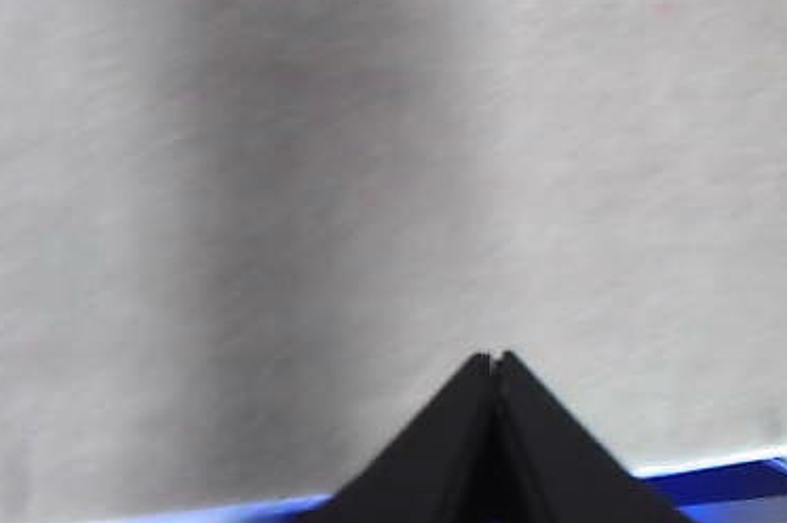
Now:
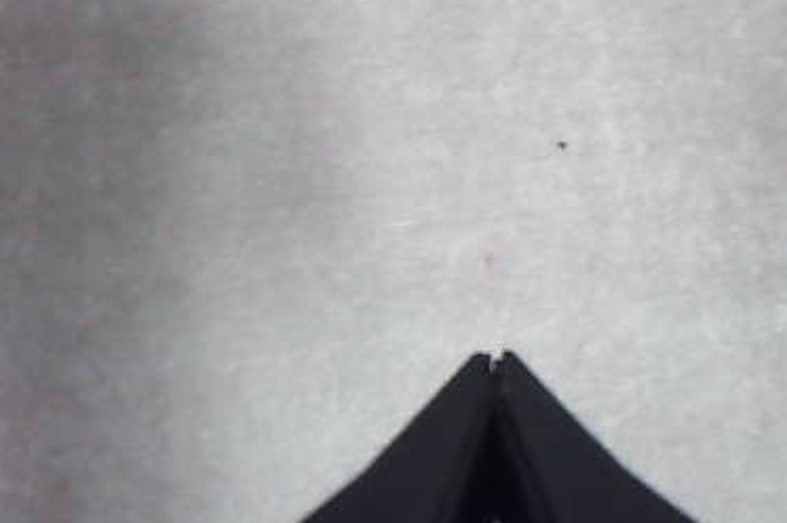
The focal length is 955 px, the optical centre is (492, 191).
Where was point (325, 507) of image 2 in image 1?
on the gripper
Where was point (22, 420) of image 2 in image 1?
[248, 90]
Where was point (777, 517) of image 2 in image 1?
out of view
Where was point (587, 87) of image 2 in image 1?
out of view
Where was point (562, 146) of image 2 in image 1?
out of view
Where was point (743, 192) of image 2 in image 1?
out of view
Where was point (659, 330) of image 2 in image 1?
out of view
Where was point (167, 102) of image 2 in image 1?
out of view
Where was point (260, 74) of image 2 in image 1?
out of view
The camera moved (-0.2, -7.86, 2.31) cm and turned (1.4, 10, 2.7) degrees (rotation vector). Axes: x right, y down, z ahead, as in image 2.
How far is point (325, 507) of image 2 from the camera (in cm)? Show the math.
Match in image 1: it moves with the camera, so can't triangulate
Depth ~ 9.0 cm
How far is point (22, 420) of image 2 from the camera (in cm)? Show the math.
Match in image 1: (248, 90)
Lens distortion: small
Corrected for the turn = (248, 90) rotated by (-1.4, -10, -2.7) degrees = (57, 124)
Parallax in y = 124 - 420 = -296 px
Pixels from centre = 124 - 191 = -67 px
Depth = (focal length * move down - pixels from centre * move ahead) / parallax = (955 * (-7.86) - (-67) * 2.31) / (-296) = (-7506.3 - (-154.77)) / (-296) = -7351.53 / (-296) = 24.8 cm
